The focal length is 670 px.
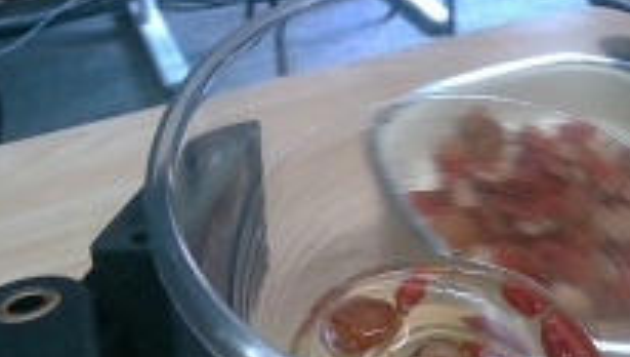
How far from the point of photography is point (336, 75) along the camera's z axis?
12.0 centimetres

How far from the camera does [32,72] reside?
1.744 metres

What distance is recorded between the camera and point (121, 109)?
160.4 cm

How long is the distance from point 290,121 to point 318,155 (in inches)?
0.46

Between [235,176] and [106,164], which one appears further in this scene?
[106,164]

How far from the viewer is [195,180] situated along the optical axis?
0.090m

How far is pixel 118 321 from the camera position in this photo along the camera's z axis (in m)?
0.079

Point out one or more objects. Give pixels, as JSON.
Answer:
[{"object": "clear cup", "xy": [484, 244]}]

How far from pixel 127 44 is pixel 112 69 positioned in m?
0.122

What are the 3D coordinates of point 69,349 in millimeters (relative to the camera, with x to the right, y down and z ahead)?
(-22, 16, 65)

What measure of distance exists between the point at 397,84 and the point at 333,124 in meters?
0.016

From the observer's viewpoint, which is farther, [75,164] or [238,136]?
[75,164]

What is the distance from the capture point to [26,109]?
1614 millimetres

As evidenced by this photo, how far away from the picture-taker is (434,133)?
0.440 feet

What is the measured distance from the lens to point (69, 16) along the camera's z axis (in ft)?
6.440

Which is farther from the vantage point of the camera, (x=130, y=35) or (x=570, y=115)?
(x=130, y=35)

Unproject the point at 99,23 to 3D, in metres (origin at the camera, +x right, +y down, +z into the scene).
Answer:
(-0.597, -0.438, 1.939)
